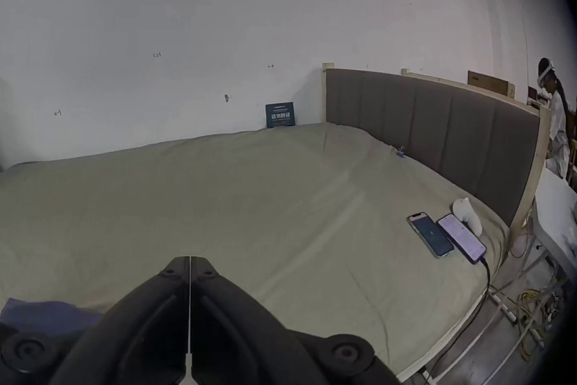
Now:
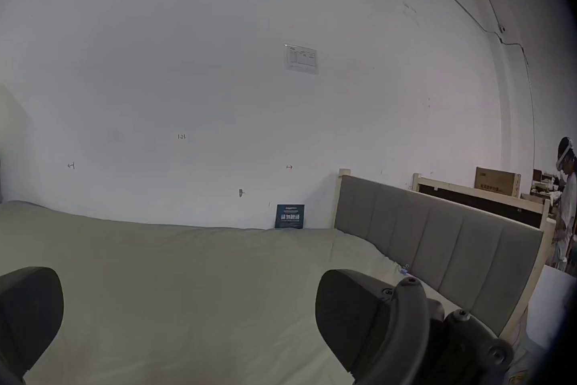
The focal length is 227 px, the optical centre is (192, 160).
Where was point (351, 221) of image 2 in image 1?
[341, 112]
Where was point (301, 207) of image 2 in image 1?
[290, 104]
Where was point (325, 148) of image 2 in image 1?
[304, 44]
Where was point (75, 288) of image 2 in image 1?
[80, 214]
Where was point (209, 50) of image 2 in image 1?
out of view
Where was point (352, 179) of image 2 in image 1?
[336, 71]
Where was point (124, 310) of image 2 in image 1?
[128, 219]
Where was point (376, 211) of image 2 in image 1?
[363, 99]
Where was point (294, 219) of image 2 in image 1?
[285, 118]
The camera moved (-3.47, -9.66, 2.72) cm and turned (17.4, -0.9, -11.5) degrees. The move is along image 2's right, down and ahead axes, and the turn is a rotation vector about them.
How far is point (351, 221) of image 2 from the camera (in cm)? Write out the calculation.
In image 1: (341, 112)
Lens distortion: too large to triangulate
Depth by eye ≈ 96.3 cm
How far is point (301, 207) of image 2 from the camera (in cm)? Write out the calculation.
In image 1: (290, 104)
Lens distortion: too large to triangulate
Depth by eye ≈ 120.8 cm
